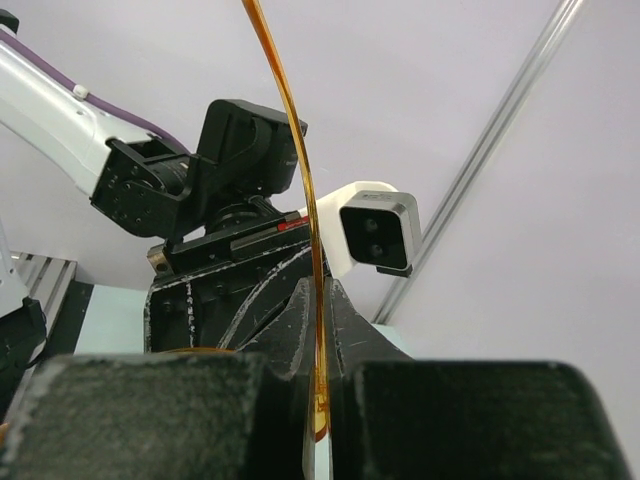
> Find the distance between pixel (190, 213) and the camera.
Depth: 30.3 cm.
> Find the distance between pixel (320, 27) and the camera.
Depth: 66.7 cm.
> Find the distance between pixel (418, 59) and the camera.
Depth: 74.6 cm.
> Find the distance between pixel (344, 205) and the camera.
Depth: 24.0 cm.
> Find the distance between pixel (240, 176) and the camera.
Depth: 28.2 cm.
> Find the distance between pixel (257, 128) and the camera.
Depth: 26.7 cm.
